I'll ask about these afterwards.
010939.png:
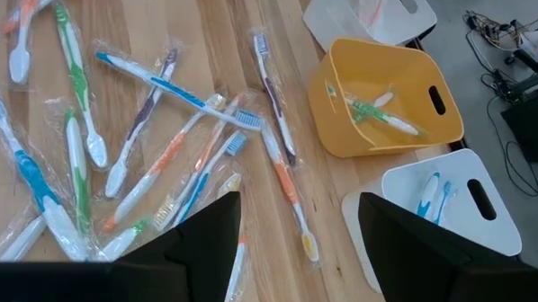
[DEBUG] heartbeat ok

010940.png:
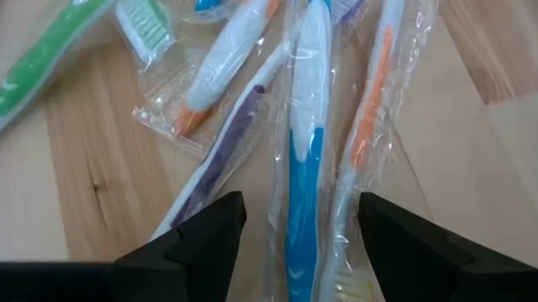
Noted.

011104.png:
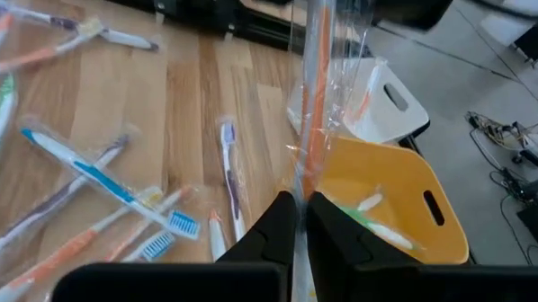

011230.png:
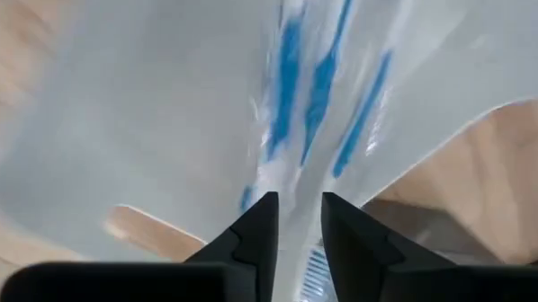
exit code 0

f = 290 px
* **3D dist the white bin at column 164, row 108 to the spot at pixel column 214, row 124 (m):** 0.03
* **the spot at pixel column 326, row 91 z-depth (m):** 0.16
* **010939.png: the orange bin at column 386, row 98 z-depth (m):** 0.46
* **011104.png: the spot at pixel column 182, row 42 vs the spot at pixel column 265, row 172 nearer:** spot at pixel column 265, row 172
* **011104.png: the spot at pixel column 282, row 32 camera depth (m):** 0.55
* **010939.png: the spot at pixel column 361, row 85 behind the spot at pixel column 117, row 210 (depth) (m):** 0.20
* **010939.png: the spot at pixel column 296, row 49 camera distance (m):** 0.44
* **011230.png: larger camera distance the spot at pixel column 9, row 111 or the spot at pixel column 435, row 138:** spot at pixel column 435, row 138
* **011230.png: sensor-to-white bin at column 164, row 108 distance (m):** 0.17
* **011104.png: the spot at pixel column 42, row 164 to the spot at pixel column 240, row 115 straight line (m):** 0.22
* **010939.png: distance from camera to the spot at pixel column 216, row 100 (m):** 0.33
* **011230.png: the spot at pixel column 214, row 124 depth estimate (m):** 0.17
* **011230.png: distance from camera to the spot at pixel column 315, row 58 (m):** 0.15
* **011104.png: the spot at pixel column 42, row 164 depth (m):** 0.26
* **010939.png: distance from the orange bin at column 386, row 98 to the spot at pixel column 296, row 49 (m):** 0.16
